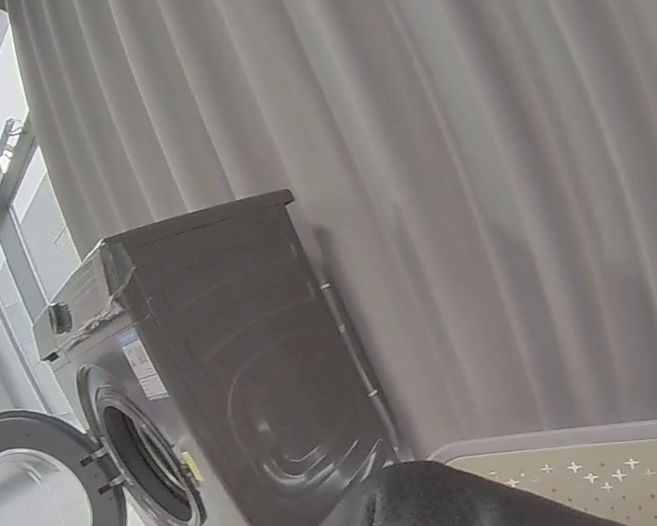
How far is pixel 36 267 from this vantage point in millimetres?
2897

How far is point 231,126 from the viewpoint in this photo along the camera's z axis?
1100 millimetres

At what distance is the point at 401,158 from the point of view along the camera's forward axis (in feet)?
2.866

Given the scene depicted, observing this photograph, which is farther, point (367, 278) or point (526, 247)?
point (367, 278)

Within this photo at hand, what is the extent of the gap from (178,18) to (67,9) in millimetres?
725

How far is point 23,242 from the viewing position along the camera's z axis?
2.924 m

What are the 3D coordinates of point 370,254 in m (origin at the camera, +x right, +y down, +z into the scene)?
(0.096, -0.022, 1.019)

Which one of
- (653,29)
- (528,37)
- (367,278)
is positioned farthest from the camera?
(367,278)

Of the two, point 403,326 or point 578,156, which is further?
point 403,326

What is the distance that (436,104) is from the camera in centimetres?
86.3

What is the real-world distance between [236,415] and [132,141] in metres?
1.027

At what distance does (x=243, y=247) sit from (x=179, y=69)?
28.48 inches

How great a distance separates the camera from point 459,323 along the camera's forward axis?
895 millimetres

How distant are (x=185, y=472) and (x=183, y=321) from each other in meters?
0.267

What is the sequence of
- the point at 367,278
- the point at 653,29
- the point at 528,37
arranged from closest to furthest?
1. the point at 653,29
2. the point at 528,37
3. the point at 367,278

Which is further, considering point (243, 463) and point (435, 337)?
point (435, 337)

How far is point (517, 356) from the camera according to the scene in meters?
0.905

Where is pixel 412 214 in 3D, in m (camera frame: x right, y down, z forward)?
(0.168, -0.100, 0.879)

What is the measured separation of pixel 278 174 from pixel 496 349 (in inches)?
25.88

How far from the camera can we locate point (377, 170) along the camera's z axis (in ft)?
2.961

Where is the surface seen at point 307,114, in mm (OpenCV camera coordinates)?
(-51, -344, 1006)

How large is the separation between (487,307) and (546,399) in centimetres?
26.3

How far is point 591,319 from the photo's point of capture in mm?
729
